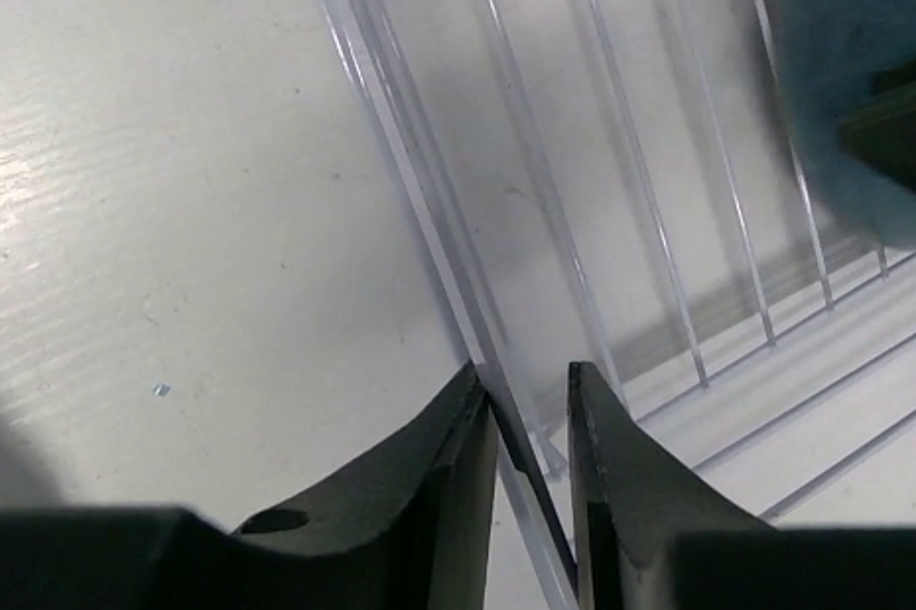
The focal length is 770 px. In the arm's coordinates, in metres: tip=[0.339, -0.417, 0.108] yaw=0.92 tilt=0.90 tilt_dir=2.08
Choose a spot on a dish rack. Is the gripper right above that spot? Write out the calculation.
Dish rack: pixel (588, 101)
Going straight down, the gripper lands at: (405, 318)
Error right in the picture ≈ 0.059 m
Error up in the picture ≈ 0.068 m
Picture right, in the arm's axes = (cos(yaw), sin(yaw)) = (cos(0.92), sin(0.92)) = (0.606, 0.796)
Picture up, in the arm's axes = (-sin(yaw), cos(yaw)) = (-0.796, 0.606)
Move = error right × picture right + error up × picture up = 0.059 × (0.606, 0.796) + 0.068 × (-0.796, 0.606) = (-0.018, 0.088) m
Target = tip + move = (0.339, -0.417) + (-0.018, 0.088) = (0.321, -0.329) m
Distance to move = √((-0.018)² + 0.088²) = 0.090 m
Lined up (within 0.02 m)? 0.090 ≥ 0.02, so no
